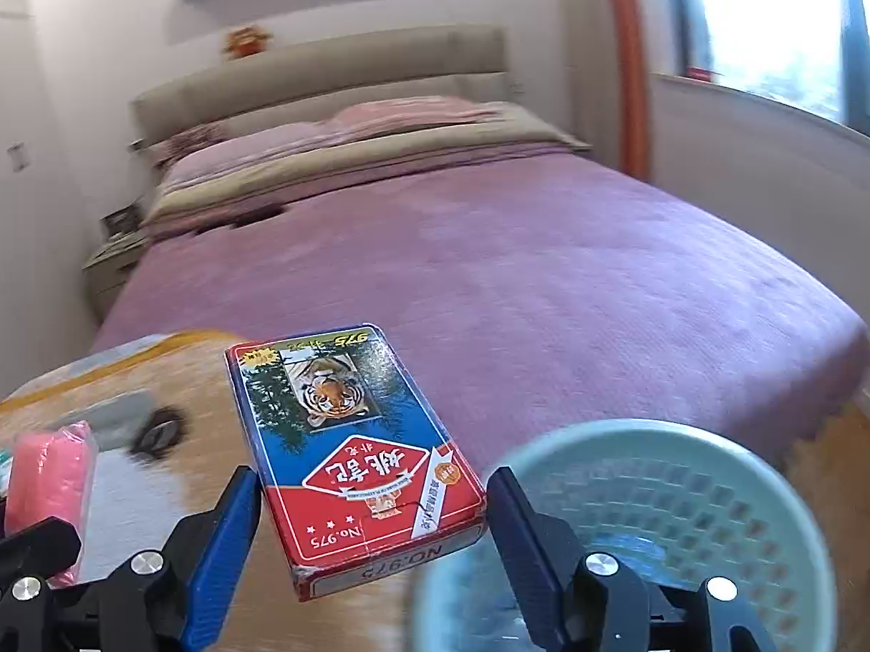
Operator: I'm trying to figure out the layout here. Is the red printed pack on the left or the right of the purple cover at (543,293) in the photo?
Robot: left
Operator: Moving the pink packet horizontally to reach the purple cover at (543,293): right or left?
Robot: right
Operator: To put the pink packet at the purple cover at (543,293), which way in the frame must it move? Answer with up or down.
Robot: up
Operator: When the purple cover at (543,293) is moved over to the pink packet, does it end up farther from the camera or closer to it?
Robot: closer
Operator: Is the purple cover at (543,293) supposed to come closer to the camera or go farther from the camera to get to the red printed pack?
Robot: closer
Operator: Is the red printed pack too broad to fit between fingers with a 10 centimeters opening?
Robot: no
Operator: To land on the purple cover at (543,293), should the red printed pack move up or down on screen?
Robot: up
